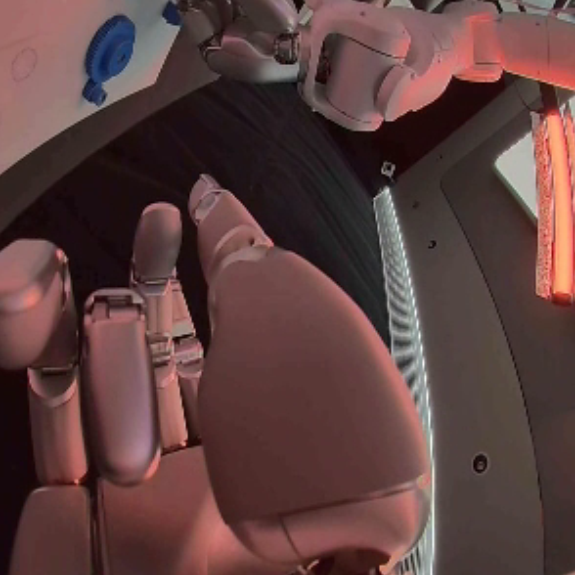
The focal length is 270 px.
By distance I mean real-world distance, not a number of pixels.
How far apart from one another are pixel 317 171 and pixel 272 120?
45.0 centimetres

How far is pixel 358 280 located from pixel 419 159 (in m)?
1.741

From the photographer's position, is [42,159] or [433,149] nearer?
[42,159]

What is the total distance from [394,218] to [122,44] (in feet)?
8.604

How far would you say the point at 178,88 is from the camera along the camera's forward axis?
0.459 m

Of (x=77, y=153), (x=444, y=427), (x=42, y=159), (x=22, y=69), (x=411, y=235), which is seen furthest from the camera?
(x=411, y=235)

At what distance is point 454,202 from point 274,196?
1678 mm

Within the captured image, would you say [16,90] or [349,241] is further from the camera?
[349,241]

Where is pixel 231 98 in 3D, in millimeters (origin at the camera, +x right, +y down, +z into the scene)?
(-285, -866, 1334)

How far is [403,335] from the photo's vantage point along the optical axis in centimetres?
173.9

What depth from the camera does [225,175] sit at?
1.056m

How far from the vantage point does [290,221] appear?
1.331 meters

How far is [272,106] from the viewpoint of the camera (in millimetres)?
1734

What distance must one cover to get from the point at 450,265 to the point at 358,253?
2.282 ft

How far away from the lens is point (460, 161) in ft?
7.176

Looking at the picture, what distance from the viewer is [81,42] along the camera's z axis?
139 millimetres

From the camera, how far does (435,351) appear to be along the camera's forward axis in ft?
5.034

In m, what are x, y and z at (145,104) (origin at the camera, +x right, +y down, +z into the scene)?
(-0.234, -0.259, 0.369)

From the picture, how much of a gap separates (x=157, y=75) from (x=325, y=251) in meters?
1.276

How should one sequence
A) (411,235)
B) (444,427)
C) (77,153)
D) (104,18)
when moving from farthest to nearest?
(411,235) > (444,427) > (77,153) > (104,18)

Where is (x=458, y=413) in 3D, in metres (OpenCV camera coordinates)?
(0.952, 0.530, 1.244)

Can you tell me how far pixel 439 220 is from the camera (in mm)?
2060

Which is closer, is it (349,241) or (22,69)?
(22,69)
